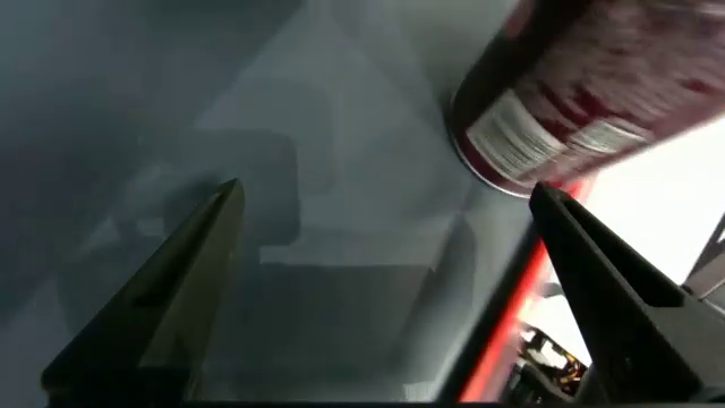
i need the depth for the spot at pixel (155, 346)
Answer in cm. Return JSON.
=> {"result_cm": 6.9}
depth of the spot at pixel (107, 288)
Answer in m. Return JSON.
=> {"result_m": 0.131}
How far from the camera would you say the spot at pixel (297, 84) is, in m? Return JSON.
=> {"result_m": 0.160}
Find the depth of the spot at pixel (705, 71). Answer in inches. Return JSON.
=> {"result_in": 2.9}
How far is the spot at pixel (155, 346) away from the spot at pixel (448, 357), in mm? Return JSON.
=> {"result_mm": 105}
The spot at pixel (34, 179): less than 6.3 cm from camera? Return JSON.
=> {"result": false}
